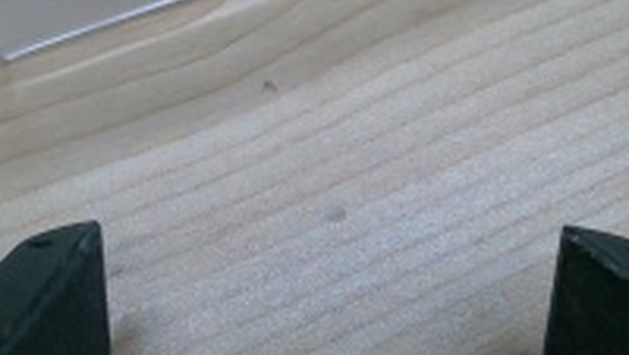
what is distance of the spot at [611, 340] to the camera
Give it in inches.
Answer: 4.2
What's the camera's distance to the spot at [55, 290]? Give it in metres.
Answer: 0.085
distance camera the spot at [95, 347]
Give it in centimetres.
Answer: 11.1
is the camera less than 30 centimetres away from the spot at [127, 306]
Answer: yes
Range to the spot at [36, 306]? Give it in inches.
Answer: 3.1
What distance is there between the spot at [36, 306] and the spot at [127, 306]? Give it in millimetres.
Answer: 72
